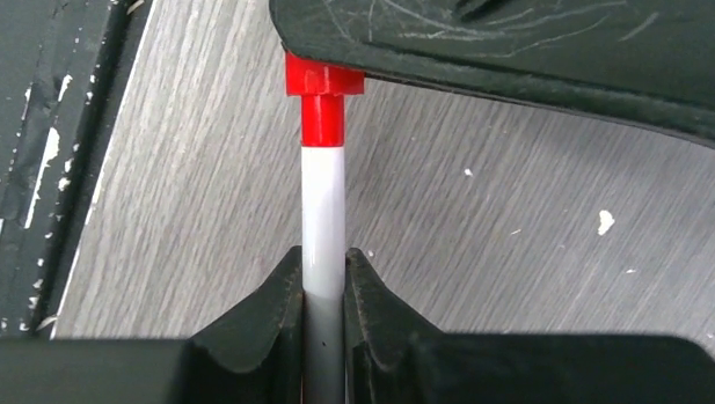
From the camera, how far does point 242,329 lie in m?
0.084

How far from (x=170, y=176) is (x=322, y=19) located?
0.115 meters

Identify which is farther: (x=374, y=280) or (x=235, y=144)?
(x=235, y=144)

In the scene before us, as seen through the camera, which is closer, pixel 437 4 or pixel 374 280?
pixel 437 4

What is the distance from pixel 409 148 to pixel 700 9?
0.412ft

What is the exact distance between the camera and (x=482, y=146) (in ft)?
0.629

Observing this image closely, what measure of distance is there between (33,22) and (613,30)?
0.172 metres

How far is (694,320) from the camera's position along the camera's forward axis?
0.752 ft

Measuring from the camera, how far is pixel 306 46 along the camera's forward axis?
0.295 ft

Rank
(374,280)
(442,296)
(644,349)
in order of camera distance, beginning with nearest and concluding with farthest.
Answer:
(644,349)
(374,280)
(442,296)

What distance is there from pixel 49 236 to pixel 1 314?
4.1 centimetres

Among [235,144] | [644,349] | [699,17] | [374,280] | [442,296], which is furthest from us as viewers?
[442,296]

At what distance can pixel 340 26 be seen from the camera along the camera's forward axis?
0.285 feet

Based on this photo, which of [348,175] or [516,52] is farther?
[348,175]

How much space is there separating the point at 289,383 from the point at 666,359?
2.59 inches

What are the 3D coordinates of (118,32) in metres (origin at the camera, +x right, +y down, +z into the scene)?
(-0.081, -0.058, 0.165)

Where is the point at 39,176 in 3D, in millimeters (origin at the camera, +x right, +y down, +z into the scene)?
(-116, -9, 176)

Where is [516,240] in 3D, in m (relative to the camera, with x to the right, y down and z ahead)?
(0.064, 0.015, 0.206)

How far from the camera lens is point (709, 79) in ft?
0.217

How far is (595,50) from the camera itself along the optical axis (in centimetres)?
7.1

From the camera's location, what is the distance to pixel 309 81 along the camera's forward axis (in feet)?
0.331

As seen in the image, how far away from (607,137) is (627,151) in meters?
0.011

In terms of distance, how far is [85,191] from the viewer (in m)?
0.182
